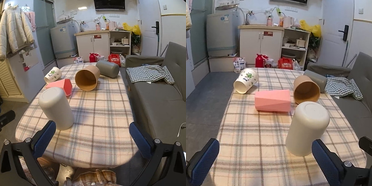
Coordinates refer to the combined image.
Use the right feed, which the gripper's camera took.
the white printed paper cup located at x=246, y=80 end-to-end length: 102 millimeters
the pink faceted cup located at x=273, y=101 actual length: 97 millimeters
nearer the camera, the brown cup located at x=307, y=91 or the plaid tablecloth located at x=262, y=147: the plaid tablecloth
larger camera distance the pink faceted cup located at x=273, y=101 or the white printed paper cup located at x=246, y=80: the white printed paper cup
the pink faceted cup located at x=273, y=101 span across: 58 millimeters
